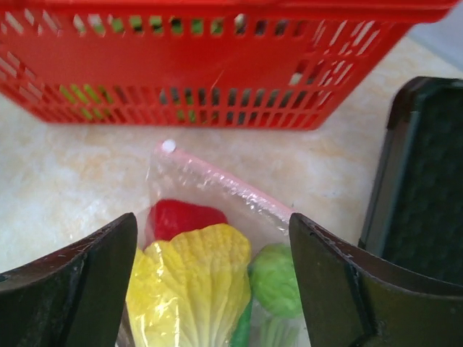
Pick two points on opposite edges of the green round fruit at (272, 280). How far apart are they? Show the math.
Physical span ≈ 6.5 cm
Endpoints: (266, 246), (280, 316)
Span in the image = √((280 − 266)² + (316 − 246)²) = 71 px
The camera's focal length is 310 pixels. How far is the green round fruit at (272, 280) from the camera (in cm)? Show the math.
Depth = focal length × physical span ÷ span in the image = 310 × 6.5 ÷ 71 = 28.4 cm
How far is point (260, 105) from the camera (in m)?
0.360
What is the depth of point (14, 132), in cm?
43.1
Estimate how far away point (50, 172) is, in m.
0.410
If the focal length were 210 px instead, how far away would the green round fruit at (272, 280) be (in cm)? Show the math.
Depth = focal length × physical span ÷ span in the image = 210 × 6.5 ÷ 71 = 19.2 cm
